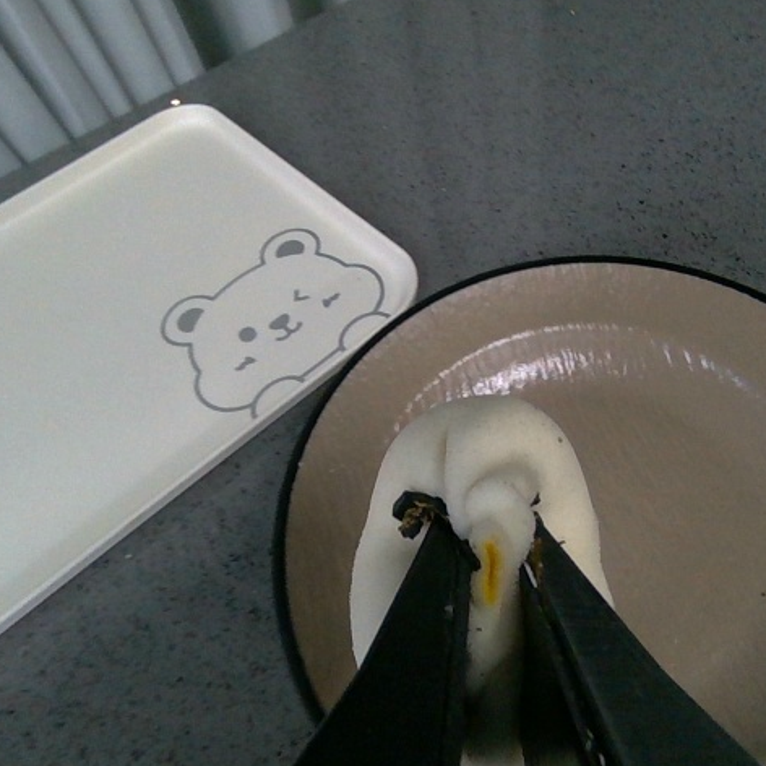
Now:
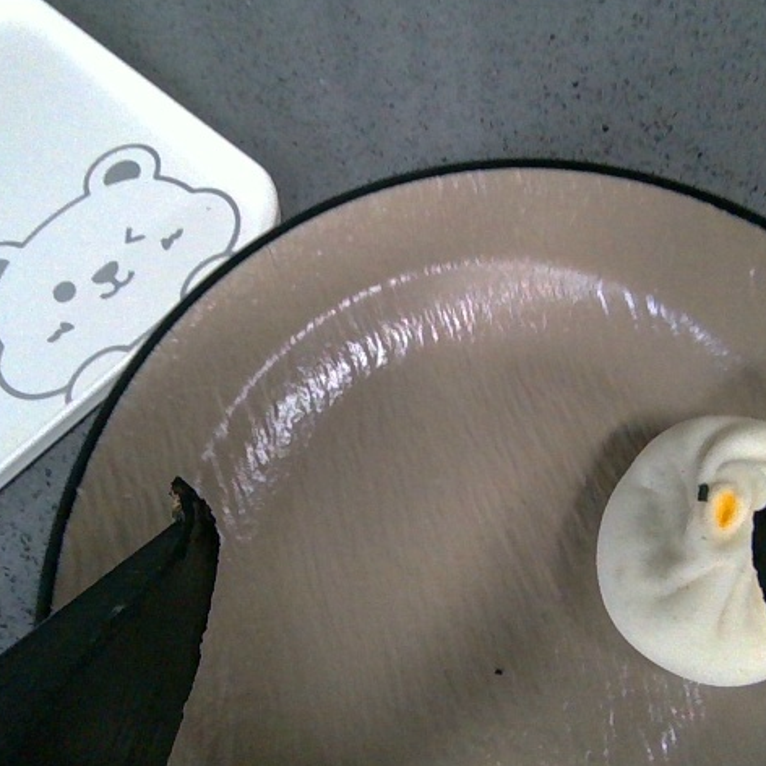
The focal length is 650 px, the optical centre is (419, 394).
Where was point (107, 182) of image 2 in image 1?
[279, 255]
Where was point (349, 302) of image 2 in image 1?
[485, 349]
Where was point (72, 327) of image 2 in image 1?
[254, 360]
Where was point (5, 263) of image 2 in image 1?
[200, 311]
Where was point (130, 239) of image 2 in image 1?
[298, 298]
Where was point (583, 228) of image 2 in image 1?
[655, 306]
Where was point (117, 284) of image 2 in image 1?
[289, 331]
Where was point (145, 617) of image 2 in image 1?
on the gripper
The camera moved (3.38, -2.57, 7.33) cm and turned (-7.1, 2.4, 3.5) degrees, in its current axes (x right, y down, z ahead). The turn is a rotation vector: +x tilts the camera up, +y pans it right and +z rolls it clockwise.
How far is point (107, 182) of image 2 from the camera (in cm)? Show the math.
Match in image 1: (279, 255)
Lens distortion: small
Without the rotation = (279, 255) rotated by (7.1, -2.4, -3.5) degrees = (234, 176)
Shift in x = 234 − 107 = 127 px
Pixels from centre = 234 − 419 = -185 px
Depth = (focal length × move right − pixels from centre × move ahead) / shift = (650 × 3.38 − (-185) × 7.33) / 127 = (2197 − (-1356.05)) / 127 = 3553.05 / 127 = 28.0 cm
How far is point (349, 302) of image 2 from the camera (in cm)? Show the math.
Match in image 1: (485, 349)
Lens distortion: small
Without the rotation = (485, 349) rotated by (7.1, -2.4, -3.5) degrees = (453, 264)
Shift in x = 453 − 349 = 104 px
Pixels from centre = 453 − 419 = 34 px
Depth = (focal length × move right − pixels from centre × move ahead) / shift = (650 × 3.38 − 34 × 7.33) / 104 = (2197 − 249.22) / 104 = 1947.78 / 104 = 18.7 cm
